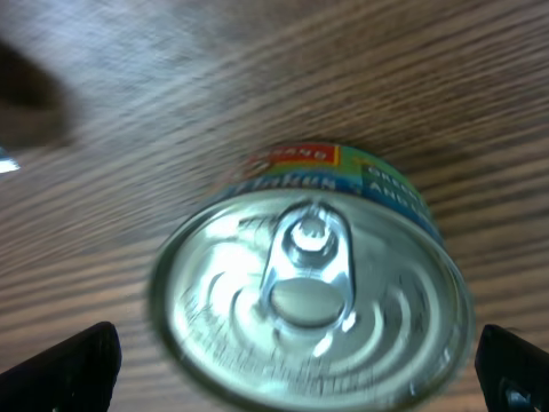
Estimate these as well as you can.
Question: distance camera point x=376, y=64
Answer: 8.7 centimeters.

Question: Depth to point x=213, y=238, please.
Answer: The depth is 8.2 centimeters.

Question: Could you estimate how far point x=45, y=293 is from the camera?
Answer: Roughly 14.4 centimeters from the viewpoint.

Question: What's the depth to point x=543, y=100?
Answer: Close to 8.3 centimeters.

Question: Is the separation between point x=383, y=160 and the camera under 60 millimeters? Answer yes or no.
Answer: No.

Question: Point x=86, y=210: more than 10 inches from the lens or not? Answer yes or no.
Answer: No.

